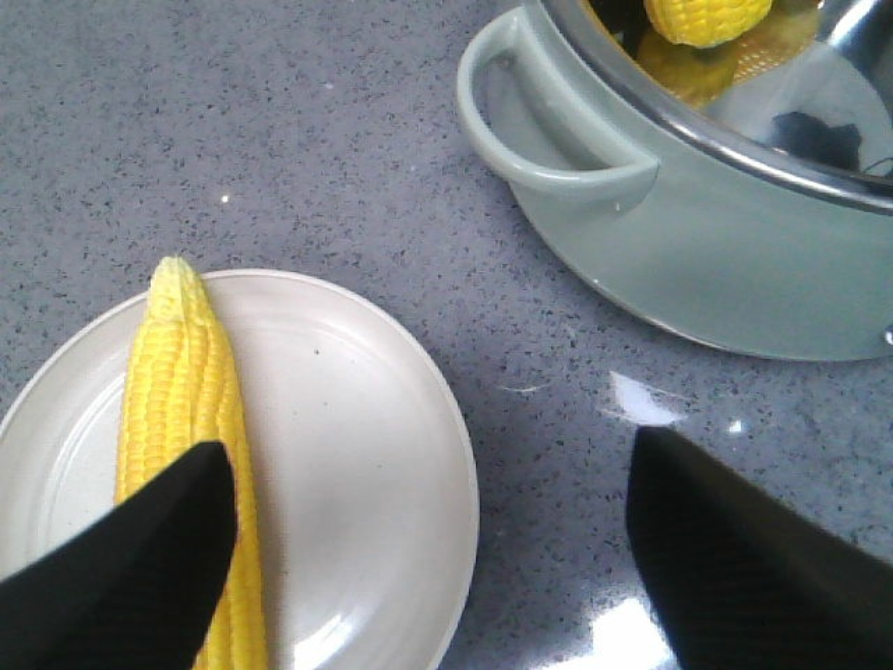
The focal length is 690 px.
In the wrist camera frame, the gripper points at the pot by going up.
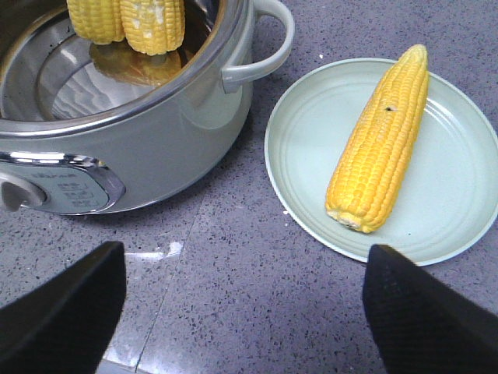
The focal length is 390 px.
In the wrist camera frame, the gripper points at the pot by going up.
